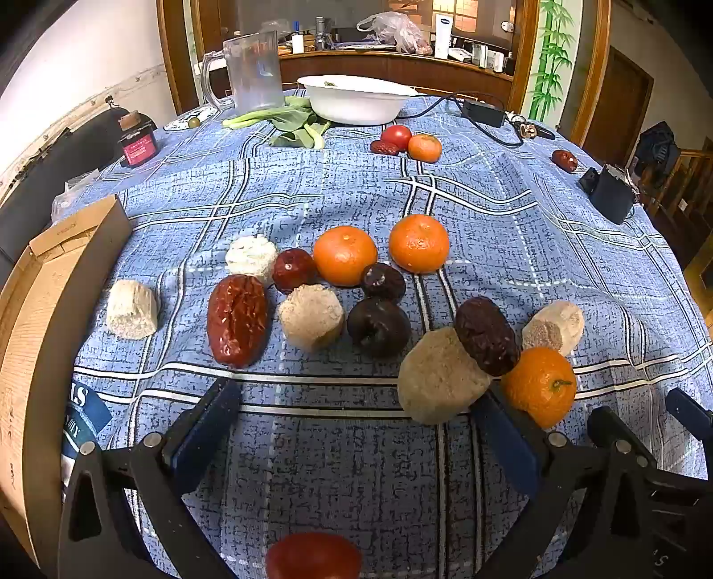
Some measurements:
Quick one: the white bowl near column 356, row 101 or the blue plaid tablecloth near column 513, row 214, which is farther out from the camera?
the white bowl

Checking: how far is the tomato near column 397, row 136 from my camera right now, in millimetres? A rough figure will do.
233 millimeters

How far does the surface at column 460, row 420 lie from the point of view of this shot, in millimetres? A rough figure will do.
103 millimeters

